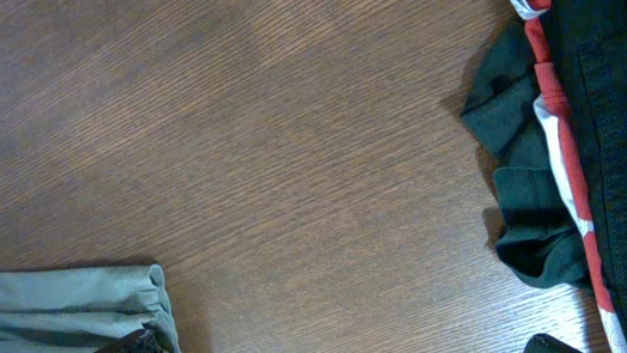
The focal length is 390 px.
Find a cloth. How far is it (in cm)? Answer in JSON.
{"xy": [539, 245], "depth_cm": 24.0}
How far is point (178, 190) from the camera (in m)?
0.275
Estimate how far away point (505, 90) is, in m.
0.229
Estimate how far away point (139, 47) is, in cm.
26.2
